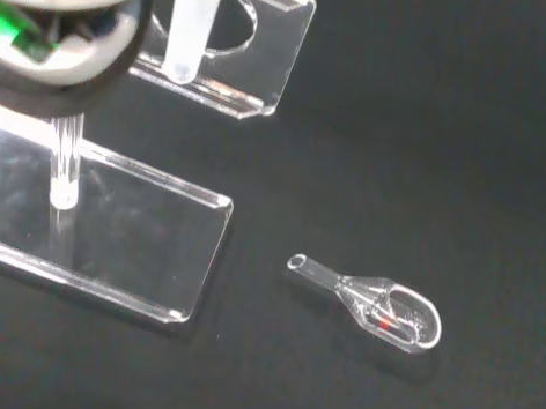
[request] Depth of the surface at (450, 232) from the viewer?
[reply] About 51.7 cm.
[request] depth of the stand at (259, 49)
[reply] About 29.9 cm.
[request] Going by depth from the camera, is the surface at (257, 206) the nearer one relative to the surface at (64, 347)?
[reply] No.
